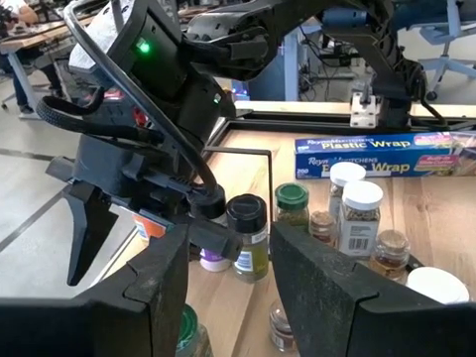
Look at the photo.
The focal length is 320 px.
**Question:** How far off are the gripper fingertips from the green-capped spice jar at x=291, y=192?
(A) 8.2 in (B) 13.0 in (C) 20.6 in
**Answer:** B

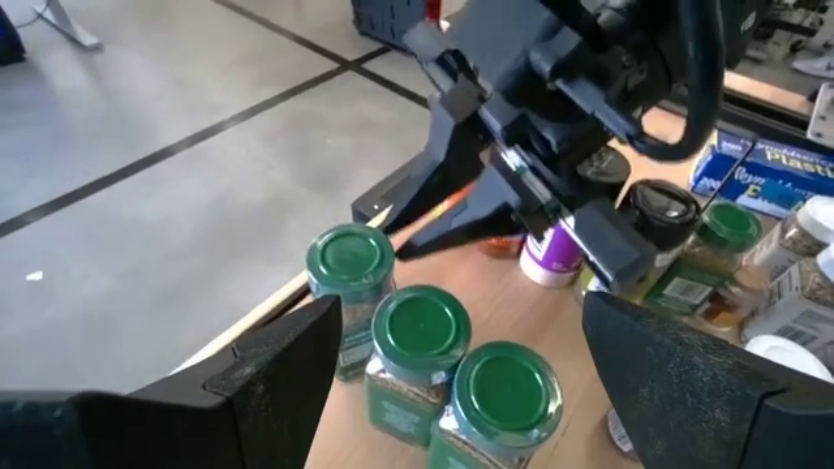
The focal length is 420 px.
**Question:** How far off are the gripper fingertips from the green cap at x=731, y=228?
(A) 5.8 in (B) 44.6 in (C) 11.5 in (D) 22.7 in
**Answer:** C

